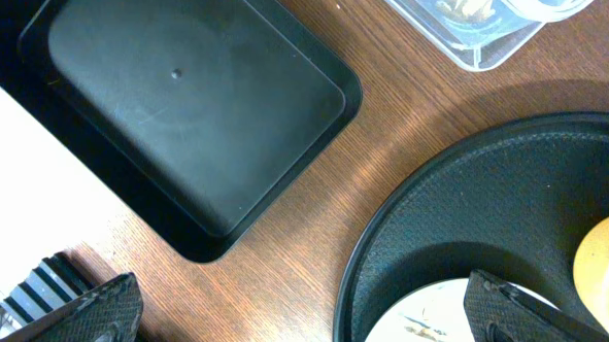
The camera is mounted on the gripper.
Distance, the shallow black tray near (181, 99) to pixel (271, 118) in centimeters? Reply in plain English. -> Taking depth into account, the shallow black tray near (181, 99) and pixel (271, 118) are 7.8 cm apart.
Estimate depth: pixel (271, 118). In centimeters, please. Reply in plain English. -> From the viewpoint of this photo, pixel (271, 118) is 27.9 cm away.
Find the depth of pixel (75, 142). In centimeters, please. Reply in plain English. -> Pixel (75, 142) appears at a camera distance of 26.9 cm.
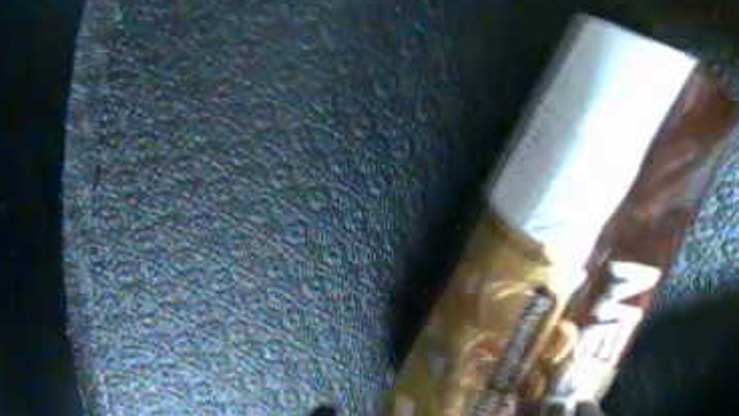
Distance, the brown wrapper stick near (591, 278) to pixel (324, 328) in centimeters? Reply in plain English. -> Taking depth into account, the brown wrapper stick near (591, 278) and pixel (324, 328) are 4.6 cm apart.
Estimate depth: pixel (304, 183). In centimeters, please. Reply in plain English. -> From the viewpoint of this photo, pixel (304, 183) is 10.2 cm away.
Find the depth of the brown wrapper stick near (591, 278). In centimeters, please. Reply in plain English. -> The brown wrapper stick near (591, 278) appears at a camera distance of 8.1 cm.
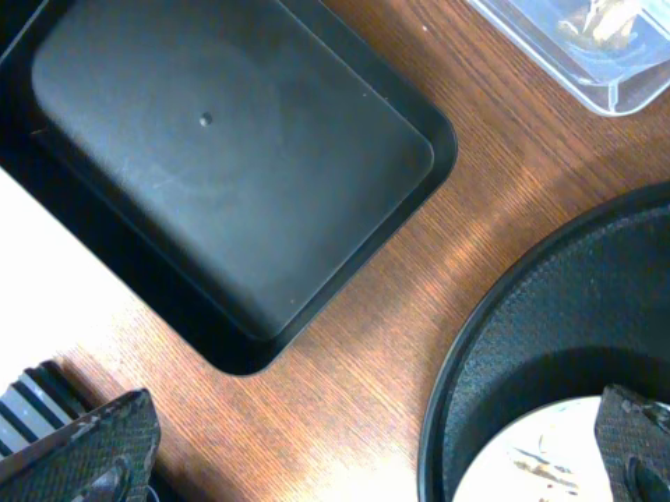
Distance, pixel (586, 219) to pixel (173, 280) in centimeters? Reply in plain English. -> Taking depth into account, pixel (586, 219) and pixel (173, 280) are 25.5 cm apart.
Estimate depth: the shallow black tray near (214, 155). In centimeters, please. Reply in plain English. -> From the viewpoint of this photo, the shallow black tray near (214, 155) is 29.1 cm away.
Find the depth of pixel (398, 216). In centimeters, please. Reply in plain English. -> Pixel (398, 216) appears at a camera distance of 27.4 cm.
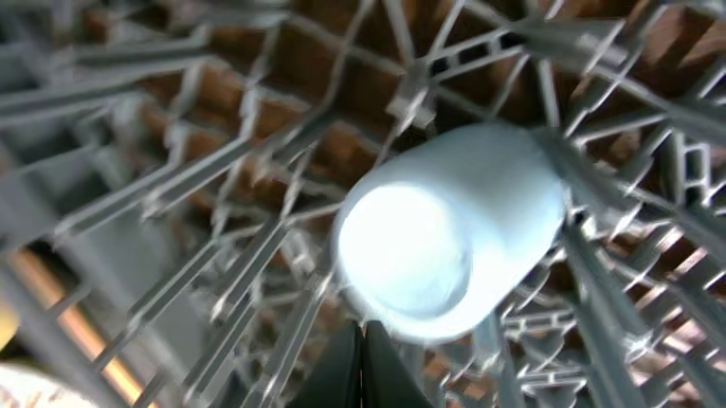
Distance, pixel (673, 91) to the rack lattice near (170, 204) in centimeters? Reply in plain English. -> Taking depth into account, pixel (673, 91) and the rack lattice near (170, 204) are 23.0 cm apart.
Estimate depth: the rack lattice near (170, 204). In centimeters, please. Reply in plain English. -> From the viewpoint of this photo, the rack lattice near (170, 204) is 15.1 cm away.
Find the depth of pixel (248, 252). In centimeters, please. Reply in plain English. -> Pixel (248, 252) appears at a camera distance of 19.7 cm.
